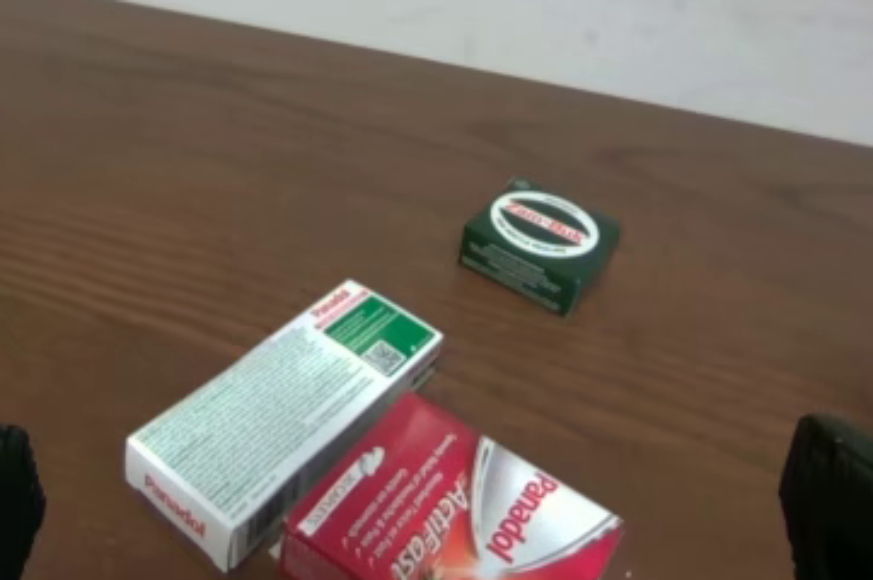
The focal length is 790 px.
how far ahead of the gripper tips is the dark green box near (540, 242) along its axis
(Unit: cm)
Close to 26.4 centimetres.

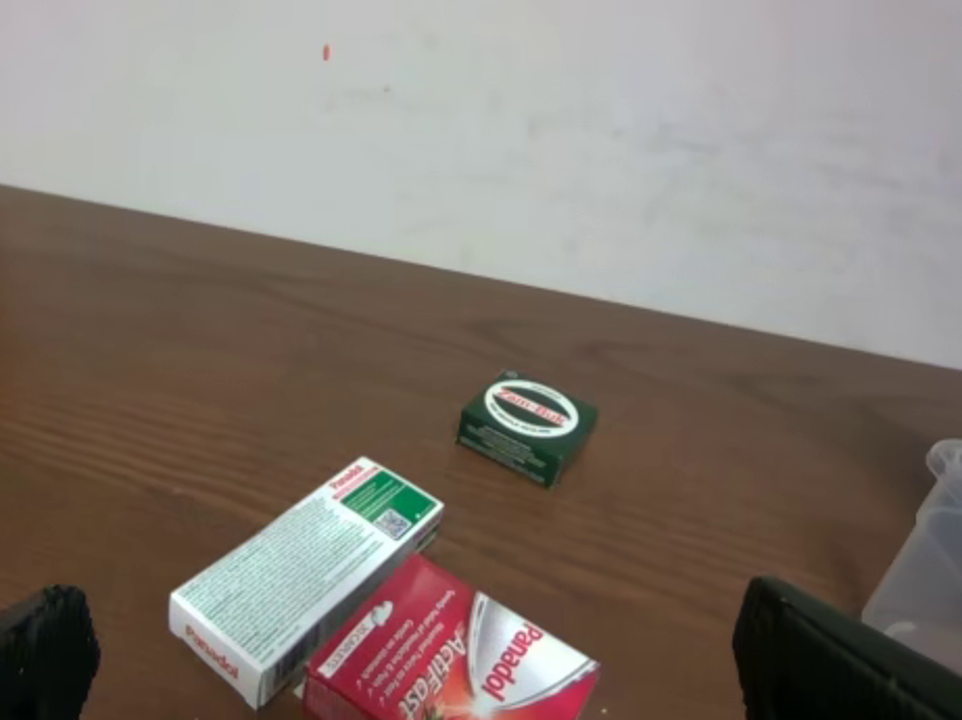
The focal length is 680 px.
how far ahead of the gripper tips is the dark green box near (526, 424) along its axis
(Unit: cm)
Close to 26.3 centimetres.

